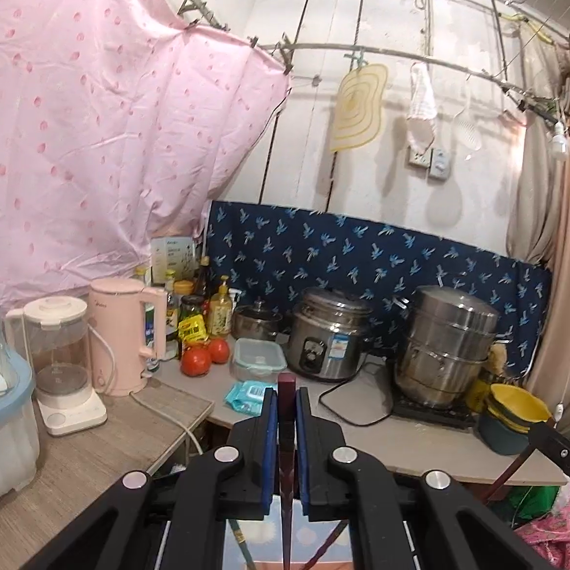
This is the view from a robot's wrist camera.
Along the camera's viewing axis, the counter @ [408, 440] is 68.9 centimeters out.
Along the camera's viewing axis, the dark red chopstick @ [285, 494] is 10.8 centimeters out.
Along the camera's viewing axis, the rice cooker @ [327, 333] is 86.9 centimeters out.
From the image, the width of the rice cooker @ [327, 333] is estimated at 22.8 centimeters.
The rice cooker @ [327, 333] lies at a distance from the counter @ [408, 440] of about 38.2 centimeters.
